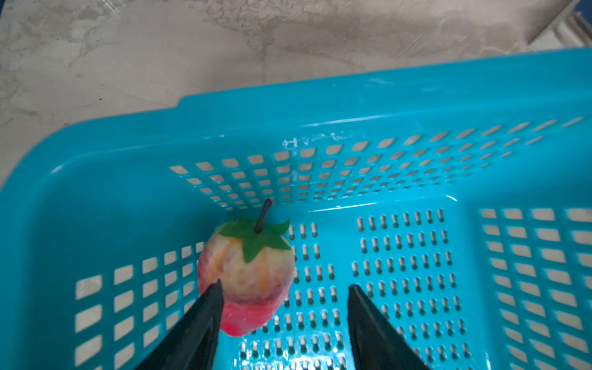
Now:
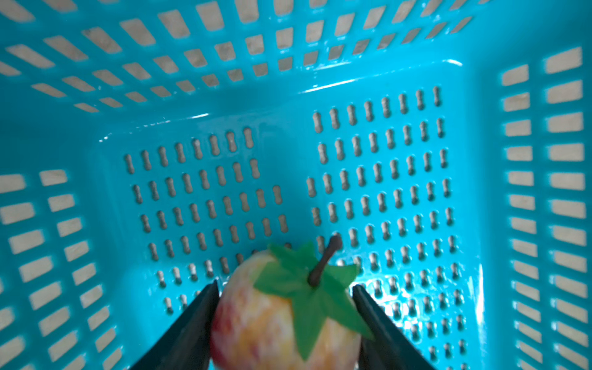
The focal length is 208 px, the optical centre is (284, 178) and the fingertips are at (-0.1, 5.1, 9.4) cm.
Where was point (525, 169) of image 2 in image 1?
[505, 275]
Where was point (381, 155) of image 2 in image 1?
[404, 251]
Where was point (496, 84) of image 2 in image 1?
[478, 215]
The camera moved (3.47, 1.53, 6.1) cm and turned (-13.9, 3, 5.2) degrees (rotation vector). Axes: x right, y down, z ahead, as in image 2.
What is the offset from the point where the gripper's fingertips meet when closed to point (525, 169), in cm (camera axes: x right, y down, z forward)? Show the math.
In image 1: (505, 275)
Lens distortion: small
With the camera's turn undone = (505, 275) rotated by (13.9, -3, -5.2) degrees = (475, 199)
Disparity in x = 475 - 525 = -50 px
Pixels from centre = 475 - 284 = 191 px
Depth = (focal length * move right - pixels from centre * move ahead) / disparity = (208 * 3.47 - 191 * 6.1) / (-50) = (721.76 - 1165.1) / (-50) = -443.34 / (-50) = 8.9 cm
Right of the camera = (x - centre x) * depth / focal length = (525 - 284) * 8.9 / 208 = 10.3 cm
Down from the camera = (y - centre y) * depth / focal length = (169 - 178) * 8.9 / 208 = -0.4 cm
From the fingertips = (right, down, depth) - fingertips = (10.3, -0.4, 8.9) - (-0.1, 5.1, 9.4) = (10.4, -5.5, -0.5) cm
Is that point where the fingertips would close? no
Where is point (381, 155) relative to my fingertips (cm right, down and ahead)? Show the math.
In image 1: (404, 251)
Lens distortion: small, but non-square pixels can throw off triangulation
Estimated depth ≈ 10.8 cm
Right of the camera = (x - centre x) * depth / focal length = (381 - 284) * 10.8 / 208 = 5.0 cm
Down from the camera = (y - centre y) * depth / focal length = (155 - 178) * 10.8 / 208 = -1.2 cm
From the fingertips = (right, down, depth) - fingertips = (5.0, -1.2, 10.8) - (-0.1, 5.1, 9.4) = (5.1, -6.3, 1.4) cm
Is that point where the fingertips would close? no
